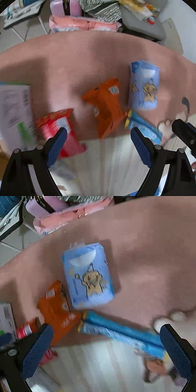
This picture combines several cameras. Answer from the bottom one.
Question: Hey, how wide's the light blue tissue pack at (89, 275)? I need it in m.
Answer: 0.075 metres.

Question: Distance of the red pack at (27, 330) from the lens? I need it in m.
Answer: 0.240 metres.

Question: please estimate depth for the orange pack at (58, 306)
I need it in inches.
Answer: 8.7 inches.

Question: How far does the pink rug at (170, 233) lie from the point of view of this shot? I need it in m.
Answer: 0.203 metres.

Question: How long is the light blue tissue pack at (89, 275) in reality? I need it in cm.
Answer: 10.7 centimetres.

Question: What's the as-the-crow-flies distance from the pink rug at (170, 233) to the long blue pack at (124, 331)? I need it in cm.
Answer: 19.6 centimetres.

